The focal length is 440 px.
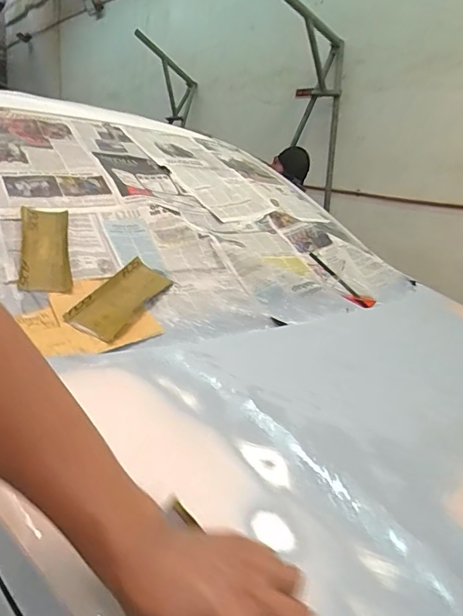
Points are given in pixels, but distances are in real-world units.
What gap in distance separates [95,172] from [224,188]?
40.6 cm

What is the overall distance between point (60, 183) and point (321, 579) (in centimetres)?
90.5

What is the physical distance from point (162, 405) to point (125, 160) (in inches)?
32.00

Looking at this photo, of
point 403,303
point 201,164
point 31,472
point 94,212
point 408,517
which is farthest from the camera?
point 201,164

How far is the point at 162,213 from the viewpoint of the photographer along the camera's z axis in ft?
3.32

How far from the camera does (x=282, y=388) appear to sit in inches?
25.90

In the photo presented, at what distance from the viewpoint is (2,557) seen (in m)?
0.40

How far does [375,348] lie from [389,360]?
0.04 m

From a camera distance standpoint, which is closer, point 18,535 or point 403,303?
point 18,535

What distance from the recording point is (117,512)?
0.32 meters

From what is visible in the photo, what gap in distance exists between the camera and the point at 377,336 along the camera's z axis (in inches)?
36.30

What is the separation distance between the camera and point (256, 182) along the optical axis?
57.63 inches

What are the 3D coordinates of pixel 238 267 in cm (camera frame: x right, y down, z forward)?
(1.5, -9.1, 98.7)

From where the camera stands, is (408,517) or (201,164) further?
(201,164)

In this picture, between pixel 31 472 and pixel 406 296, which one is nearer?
pixel 31 472

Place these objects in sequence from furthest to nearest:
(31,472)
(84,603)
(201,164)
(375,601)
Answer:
(201,164)
(375,601)
(84,603)
(31,472)

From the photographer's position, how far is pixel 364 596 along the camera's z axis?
0.41 meters

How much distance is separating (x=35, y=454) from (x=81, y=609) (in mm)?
165

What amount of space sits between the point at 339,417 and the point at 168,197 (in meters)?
0.73

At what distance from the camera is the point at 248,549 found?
1.156 ft

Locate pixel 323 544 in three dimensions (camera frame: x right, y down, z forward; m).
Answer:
(0.095, 0.244, 0.450)

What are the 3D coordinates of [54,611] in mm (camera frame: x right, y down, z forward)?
(-150, 257, 365)

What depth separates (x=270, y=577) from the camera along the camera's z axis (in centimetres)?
33.8
